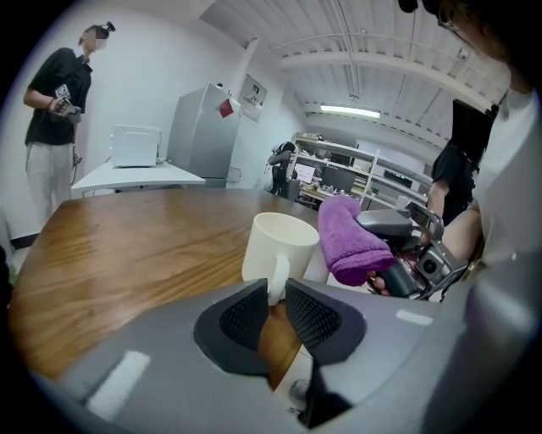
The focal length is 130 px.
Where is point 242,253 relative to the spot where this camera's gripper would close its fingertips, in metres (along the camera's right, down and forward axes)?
(-0.074, 0.022, 0.136)

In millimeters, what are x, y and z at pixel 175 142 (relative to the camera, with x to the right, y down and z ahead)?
(-1087, -804, 1065)

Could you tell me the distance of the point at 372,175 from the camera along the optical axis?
245.9 centimetres

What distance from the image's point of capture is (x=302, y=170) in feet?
10.400

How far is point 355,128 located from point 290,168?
3456 millimetres

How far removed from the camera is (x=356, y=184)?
2.594 metres

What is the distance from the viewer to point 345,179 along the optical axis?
2496mm

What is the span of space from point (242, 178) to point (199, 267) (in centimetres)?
228.1

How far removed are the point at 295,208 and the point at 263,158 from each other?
221.9 centimetres

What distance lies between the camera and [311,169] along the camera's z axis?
3.044 meters

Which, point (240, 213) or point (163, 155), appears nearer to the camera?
point (240, 213)

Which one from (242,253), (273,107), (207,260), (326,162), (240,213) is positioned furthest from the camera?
(326,162)

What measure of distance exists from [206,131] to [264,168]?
1.754 m

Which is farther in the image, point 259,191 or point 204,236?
point 259,191

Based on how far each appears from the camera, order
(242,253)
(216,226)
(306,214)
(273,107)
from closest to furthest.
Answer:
1. (242,253)
2. (216,226)
3. (306,214)
4. (273,107)

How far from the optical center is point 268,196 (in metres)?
0.813

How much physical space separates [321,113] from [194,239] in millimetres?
5050

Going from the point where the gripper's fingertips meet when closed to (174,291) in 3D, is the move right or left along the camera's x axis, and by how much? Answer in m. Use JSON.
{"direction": "left", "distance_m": 0.140}

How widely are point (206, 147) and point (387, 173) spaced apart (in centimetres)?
428.1

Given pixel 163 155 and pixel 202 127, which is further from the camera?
pixel 163 155

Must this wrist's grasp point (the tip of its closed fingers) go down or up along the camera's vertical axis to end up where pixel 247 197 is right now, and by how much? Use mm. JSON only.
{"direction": "up", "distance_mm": 156}

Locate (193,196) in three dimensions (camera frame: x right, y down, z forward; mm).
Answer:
(-322, -80, 447)

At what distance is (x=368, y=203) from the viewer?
305.5 centimetres

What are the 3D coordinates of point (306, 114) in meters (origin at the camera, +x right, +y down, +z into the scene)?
(1.015, -3.426, 3.526)

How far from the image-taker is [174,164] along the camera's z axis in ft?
3.691

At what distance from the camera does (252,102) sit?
5.559 ft

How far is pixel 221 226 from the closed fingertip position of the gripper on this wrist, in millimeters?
256
